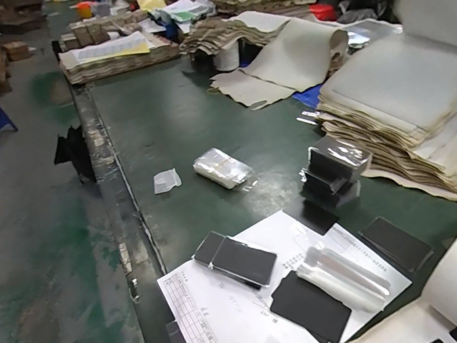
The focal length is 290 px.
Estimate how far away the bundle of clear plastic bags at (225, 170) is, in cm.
59.3
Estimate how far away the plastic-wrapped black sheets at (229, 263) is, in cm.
43.9
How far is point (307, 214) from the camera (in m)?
0.507
